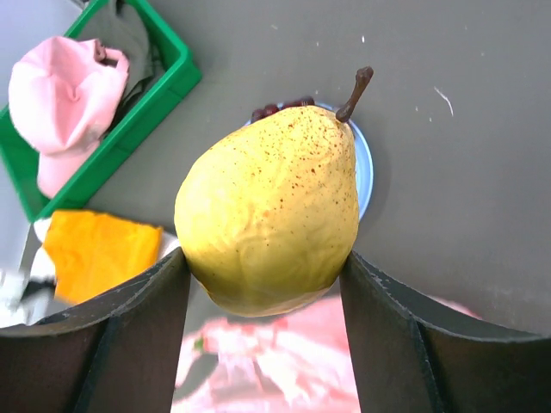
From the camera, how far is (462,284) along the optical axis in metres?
0.36

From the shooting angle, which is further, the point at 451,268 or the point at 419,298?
the point at 451,268

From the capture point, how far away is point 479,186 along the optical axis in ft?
1.20

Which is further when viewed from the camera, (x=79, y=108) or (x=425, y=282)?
(x=79, y=108)

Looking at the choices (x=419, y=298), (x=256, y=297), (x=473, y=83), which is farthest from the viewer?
(x=473, y=83)

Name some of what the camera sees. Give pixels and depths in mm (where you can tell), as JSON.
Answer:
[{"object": "yellow pear", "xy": [271, 216], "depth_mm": 108}, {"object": "plastic bag", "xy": [284, 371]}]

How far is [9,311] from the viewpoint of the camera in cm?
20.3

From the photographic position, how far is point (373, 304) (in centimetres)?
10.0

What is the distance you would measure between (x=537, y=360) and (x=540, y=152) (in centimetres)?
39.9

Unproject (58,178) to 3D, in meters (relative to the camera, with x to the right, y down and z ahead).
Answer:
(-0.356, -0.051, 0.548)

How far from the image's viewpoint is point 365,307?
108 millimetres

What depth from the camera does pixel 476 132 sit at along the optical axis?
37.4 centimetres

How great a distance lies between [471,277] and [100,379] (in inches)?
14.93

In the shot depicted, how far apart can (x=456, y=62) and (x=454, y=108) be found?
0.06 meters

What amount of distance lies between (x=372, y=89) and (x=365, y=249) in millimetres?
203

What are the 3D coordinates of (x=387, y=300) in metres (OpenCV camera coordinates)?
(0.029, 0.024, 0.088)

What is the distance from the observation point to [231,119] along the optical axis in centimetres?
49.7

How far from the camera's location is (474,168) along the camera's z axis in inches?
14.55
